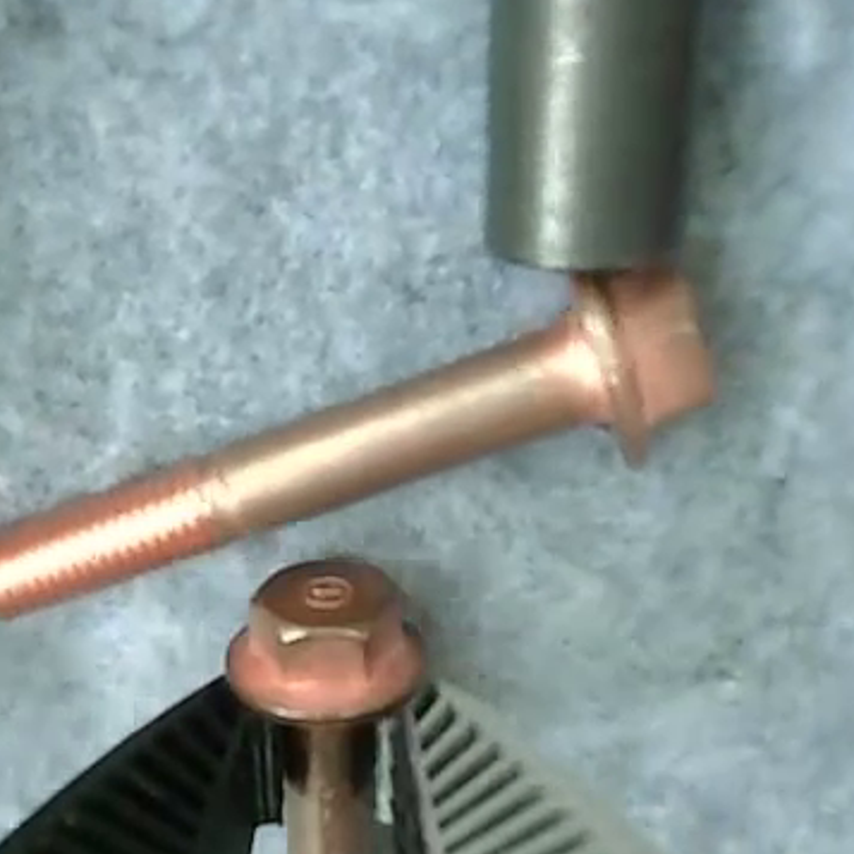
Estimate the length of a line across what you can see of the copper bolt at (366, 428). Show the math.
Real span: about 6.5 cm
Edges: (58, 505), (703, 345)
Apparent span = sqrt((703 - 58)^2 + (505 - 345)^2) = 665 px
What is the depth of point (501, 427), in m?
0.10
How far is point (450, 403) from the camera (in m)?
0.10
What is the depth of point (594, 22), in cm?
8.3
